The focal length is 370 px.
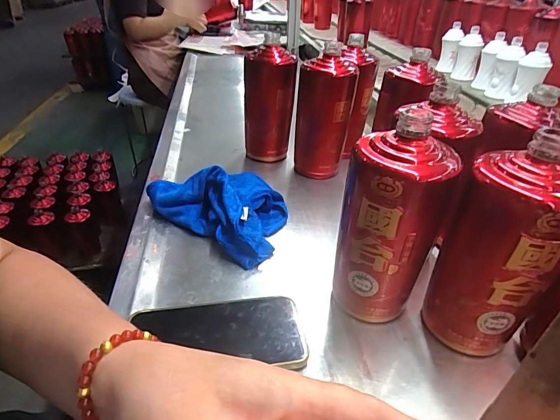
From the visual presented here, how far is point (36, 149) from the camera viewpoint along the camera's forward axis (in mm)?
2077

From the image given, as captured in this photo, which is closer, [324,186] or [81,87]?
[324,186]

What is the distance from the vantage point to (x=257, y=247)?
437 mm

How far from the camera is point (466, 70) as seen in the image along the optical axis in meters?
0.934

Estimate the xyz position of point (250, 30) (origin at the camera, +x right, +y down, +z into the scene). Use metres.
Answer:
(-0.131, -0.791, 1.623)

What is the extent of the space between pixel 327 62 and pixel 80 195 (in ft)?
3.452

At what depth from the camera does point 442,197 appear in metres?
0.282

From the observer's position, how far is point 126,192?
1.715 meters

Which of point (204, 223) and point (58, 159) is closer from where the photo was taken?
point (204, 223)

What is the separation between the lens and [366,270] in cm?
32.8

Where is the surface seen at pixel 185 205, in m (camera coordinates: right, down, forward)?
(-0.123, -0.005, 0.475)

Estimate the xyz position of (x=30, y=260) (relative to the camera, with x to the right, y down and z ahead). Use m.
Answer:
(-0.208, 0.042, 0.299)

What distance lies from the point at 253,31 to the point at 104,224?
3.388 ft

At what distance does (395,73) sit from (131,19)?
110.7 cm

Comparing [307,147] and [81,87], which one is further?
[81,87]

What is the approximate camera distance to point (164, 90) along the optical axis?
1527 millimetres

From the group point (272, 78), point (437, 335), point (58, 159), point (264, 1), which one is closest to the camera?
point (437, 335)

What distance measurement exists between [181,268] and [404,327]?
9.61 inches

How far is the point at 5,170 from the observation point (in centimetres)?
132.5

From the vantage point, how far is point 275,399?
157 mm

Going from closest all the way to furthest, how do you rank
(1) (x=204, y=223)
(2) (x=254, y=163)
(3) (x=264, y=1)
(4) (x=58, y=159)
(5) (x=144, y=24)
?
(1) (x=204, y=223) → (2) (x=254, y=163) → (5) (x=144, y=24) → (4) (x=58, y=159) → (3) (x=264, y=1)

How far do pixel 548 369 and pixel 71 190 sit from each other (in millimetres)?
1399

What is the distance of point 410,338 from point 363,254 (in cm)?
10.7
